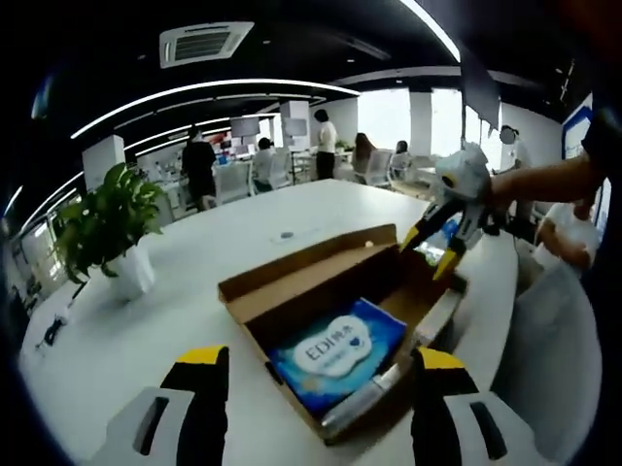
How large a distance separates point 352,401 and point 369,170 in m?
2.655

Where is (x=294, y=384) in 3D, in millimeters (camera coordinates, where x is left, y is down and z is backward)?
(30, 150, -200)

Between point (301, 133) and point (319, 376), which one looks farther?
point (301, 133)

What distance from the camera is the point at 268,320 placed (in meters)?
0.233

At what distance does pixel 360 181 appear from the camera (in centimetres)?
260.1

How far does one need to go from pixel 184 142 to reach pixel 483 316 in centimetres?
747.5

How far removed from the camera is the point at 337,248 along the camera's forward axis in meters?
0.481

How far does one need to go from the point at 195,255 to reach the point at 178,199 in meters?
2.791

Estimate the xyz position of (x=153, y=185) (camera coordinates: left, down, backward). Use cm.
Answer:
(48.8, -19.8, -42.1)

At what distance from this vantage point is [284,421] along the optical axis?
0.183 m

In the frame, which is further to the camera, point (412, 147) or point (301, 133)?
point (412, 147)

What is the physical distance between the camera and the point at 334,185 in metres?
1.162

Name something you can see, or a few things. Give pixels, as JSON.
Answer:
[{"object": "potted plant", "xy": [107, 228]}]

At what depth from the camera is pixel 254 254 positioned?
52.5 centimetres

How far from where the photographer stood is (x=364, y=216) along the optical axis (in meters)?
0.722

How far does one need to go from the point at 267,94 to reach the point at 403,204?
5.308 meters

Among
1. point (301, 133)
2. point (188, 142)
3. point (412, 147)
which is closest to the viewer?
point (188, 142)

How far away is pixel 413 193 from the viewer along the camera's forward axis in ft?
10.882
